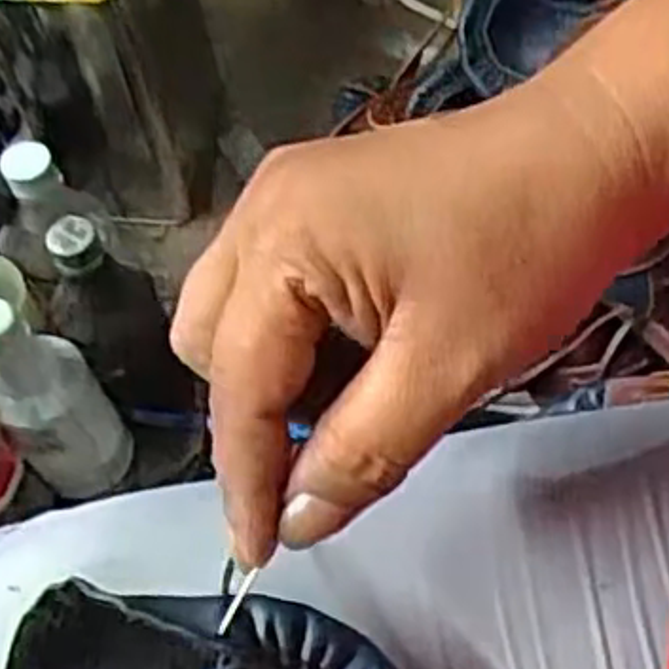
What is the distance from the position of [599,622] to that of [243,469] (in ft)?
0.358

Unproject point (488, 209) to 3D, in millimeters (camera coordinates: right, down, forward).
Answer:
(32, -26, 239)

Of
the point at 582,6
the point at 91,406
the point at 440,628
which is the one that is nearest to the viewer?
the point at 440,628

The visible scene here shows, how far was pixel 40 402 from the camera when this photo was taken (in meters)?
0.736

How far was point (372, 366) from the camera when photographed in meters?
0.252

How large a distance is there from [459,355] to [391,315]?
1.7 centimetres

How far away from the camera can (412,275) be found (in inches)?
9.60

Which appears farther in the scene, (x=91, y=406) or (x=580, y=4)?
(x=91, y=406)

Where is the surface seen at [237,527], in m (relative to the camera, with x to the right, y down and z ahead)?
(-0.022, 0.044, 0.265)

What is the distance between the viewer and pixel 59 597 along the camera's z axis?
0.278m

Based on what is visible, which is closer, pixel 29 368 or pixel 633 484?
pixel 633 484

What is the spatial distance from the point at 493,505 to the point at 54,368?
46.8cm

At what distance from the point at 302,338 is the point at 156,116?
65.9cm

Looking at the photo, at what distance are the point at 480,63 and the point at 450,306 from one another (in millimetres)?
463

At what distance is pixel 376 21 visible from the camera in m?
1.042

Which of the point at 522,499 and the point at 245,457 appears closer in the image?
the point at 245,457

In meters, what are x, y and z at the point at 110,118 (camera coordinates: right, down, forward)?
(-0.163, -0.158, 0.894)

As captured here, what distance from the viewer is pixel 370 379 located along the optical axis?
0.252 meters

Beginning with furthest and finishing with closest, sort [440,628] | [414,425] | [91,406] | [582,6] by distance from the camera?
[91,406], [582,6], [440,628], [414,425]

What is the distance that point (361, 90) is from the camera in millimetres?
913

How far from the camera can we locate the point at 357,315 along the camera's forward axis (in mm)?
250

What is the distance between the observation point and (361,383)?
25.5 cm

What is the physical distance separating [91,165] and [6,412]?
0.254 meters
